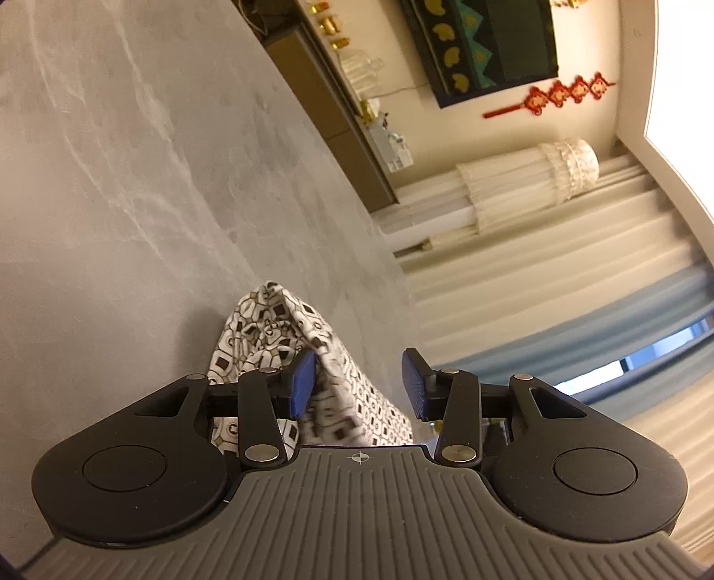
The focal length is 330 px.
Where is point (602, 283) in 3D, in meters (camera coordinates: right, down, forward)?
(1.427, 0.006, 1.642)

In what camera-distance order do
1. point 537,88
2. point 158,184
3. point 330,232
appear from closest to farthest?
1. point 158,184
2. point 330,232
3. point 537,88

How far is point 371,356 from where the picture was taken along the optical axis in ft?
1.506

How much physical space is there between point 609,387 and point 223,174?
195.5 centimetres

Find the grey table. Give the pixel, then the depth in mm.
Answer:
(111,200), 132 mm

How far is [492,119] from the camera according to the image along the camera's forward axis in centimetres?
185.5

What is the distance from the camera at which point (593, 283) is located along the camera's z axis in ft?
5.476

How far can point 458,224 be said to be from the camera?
2051 mm

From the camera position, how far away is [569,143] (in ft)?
5.568

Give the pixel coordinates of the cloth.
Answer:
(277, 330)

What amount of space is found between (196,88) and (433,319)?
77.87 inches

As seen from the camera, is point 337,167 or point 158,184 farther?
point 337,167

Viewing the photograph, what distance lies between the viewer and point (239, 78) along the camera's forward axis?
309mm

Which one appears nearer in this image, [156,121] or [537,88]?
[156,121]

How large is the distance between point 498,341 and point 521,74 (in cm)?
157.3

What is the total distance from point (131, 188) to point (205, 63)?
0.190 metres

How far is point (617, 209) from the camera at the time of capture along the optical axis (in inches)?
69.40

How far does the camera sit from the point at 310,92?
1.282m

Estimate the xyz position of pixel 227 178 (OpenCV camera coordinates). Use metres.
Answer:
(-0.113, -0.085, 0.247)
